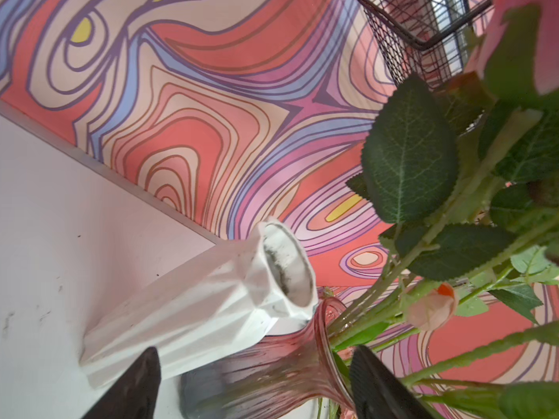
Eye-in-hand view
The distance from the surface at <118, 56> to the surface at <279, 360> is 38.1 centimeters.
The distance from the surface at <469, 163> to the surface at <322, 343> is 17.2 centimeters.
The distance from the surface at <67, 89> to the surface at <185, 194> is 21.6 centimeters.
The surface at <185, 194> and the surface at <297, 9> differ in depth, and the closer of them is the surface at <297, 9>.
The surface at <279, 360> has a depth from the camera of 27.4 centimeters.
